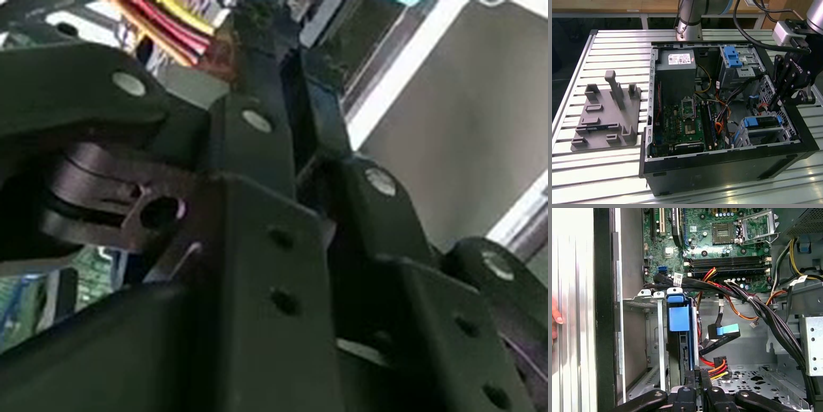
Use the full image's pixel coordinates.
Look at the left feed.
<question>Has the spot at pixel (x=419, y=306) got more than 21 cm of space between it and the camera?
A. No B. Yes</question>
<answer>A</answer>
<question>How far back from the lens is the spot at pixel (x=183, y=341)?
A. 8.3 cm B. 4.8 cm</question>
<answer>A</answer>
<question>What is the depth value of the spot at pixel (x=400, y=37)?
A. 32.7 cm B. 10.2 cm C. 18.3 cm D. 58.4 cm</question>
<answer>C</answer>
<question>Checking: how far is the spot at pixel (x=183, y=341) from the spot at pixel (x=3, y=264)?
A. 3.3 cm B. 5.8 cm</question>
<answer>A</answer>
